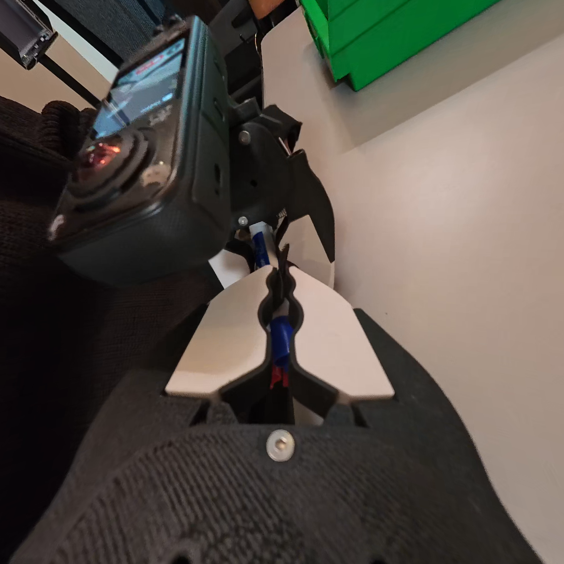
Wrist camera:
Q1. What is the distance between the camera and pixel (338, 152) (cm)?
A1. 26.1

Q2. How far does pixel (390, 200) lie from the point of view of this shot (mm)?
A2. 212

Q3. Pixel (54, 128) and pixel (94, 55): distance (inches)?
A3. 151.2

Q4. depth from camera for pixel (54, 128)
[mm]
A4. 234

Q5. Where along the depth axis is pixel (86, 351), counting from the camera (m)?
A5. 0.199

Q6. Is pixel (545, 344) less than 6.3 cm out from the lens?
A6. No.

